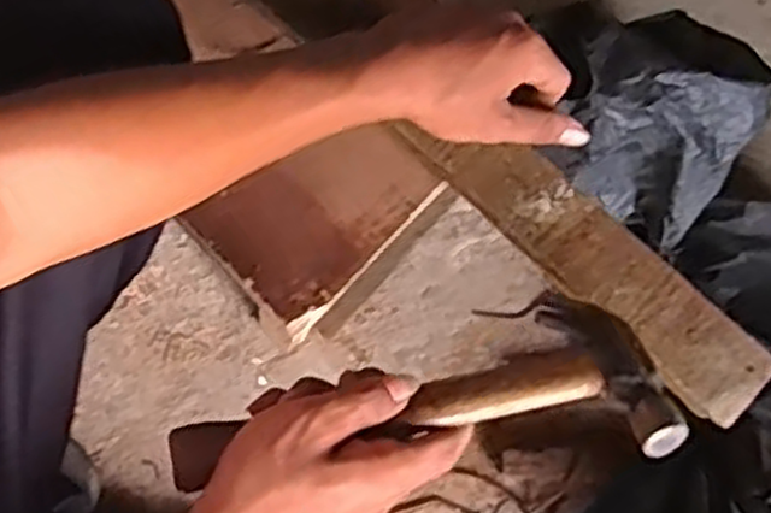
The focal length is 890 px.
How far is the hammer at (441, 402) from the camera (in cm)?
45.6
